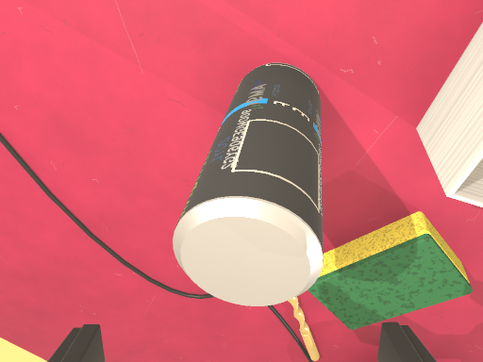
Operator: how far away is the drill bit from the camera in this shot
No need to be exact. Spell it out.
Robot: Three hundred sixty-one millimetres
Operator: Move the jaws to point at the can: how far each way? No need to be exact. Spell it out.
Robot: Six millimetres right and forty-one millimetres up
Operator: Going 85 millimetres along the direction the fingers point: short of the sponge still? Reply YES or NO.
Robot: YES
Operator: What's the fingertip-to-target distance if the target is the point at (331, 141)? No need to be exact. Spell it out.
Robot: One hundred sixty-two millimetres
